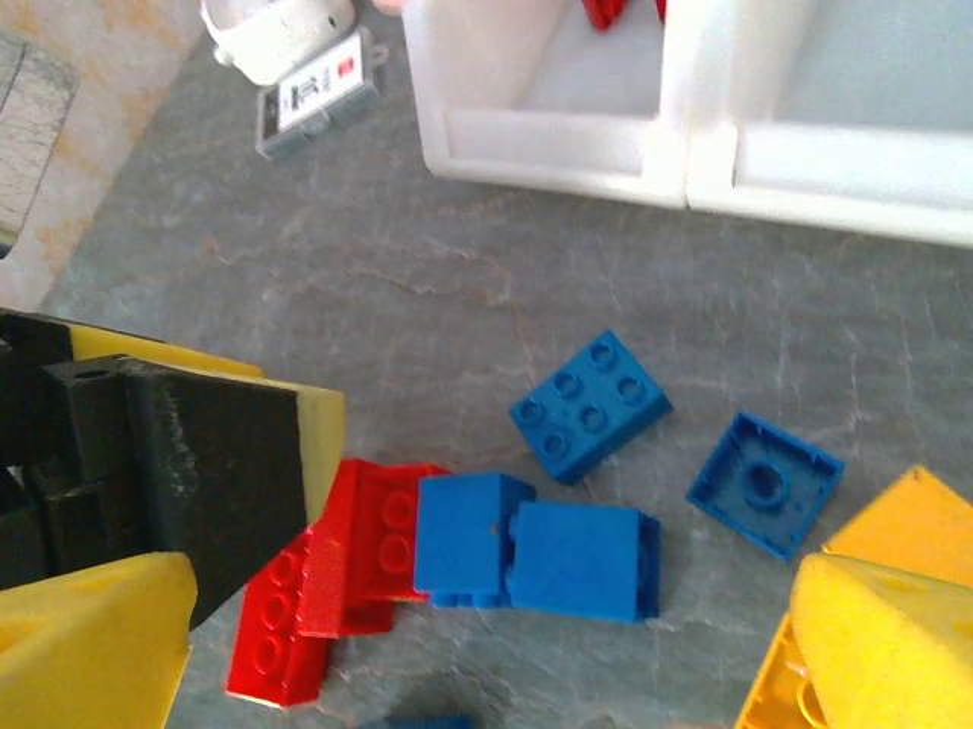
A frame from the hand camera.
I need the studded blue brick at pixel 592,404 at the orange brick at pixel 914,526. Do I move it left or right in the picture? Answer: right
In the image, should the orange brick at pixel 914,526 move up or down to reach the studded blue brick at pixel 592,404? Answer: up
Will moving the gripper forward by 20 millimetres undershoot the orange brick at pixel 914,526 at the fingertips? (Y/N) Answer: Y
